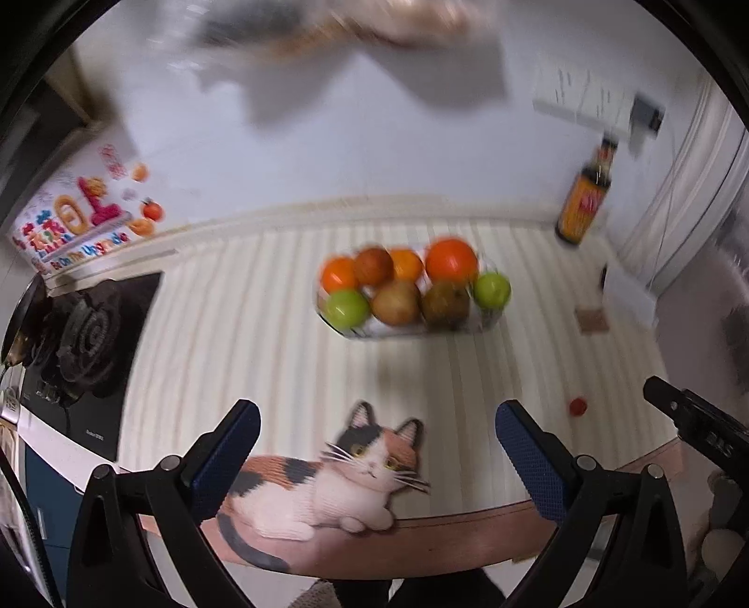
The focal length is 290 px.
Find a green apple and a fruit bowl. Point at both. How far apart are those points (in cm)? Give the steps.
Green apple: pixel (492, 290), depth ≈ 35.0 cm
Fruit bowl: pixel (360, 300), depth ≈ 35.7 cm
Offset in the image plane ≈ 17.1 cm
Depth offset = 35.7 - 35.0 = 0.7 cm
Distance = sqrt(offset in the image plane^2 + depth offset^2) = sqrt(17.1^2 + 0.7^2) = 17.1 cm
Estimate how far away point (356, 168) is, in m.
0.422
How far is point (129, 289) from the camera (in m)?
0.463
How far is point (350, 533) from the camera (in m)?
0.265
